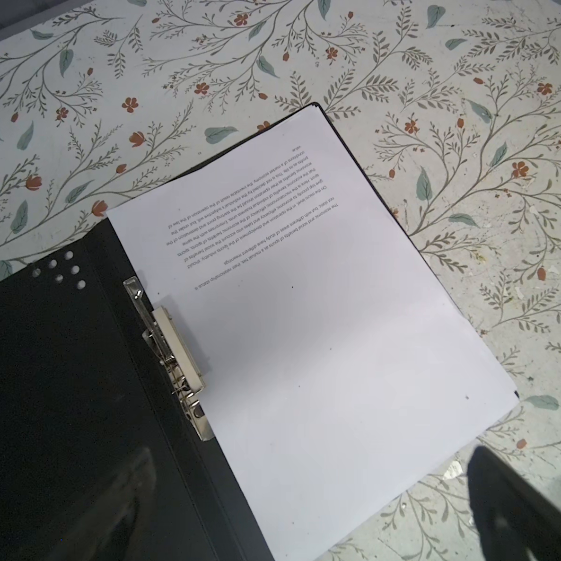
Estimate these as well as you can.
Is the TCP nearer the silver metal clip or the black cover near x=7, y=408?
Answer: the silver metal clip
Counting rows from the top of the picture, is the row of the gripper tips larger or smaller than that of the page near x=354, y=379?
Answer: larger
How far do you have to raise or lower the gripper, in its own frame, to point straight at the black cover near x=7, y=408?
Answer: down: 114 millimetres
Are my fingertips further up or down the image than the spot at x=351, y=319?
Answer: down
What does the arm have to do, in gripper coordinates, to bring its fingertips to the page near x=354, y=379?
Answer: right: 39 millimetres; down: 91 millimetres; forward: 135 millimetres
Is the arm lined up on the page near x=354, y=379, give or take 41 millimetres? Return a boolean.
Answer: false
